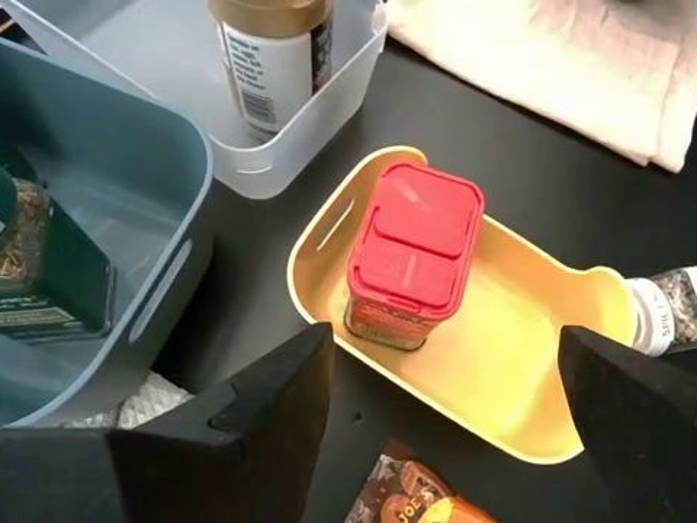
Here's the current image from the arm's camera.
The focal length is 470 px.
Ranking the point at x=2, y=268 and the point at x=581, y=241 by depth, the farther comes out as the point at x=581, y=241.
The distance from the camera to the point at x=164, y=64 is 12.5 in.
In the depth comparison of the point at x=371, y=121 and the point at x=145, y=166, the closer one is the point at x=145, y=166.
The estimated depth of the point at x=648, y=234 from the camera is 11.6 in.
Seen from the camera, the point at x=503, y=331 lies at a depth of 10.3 in.
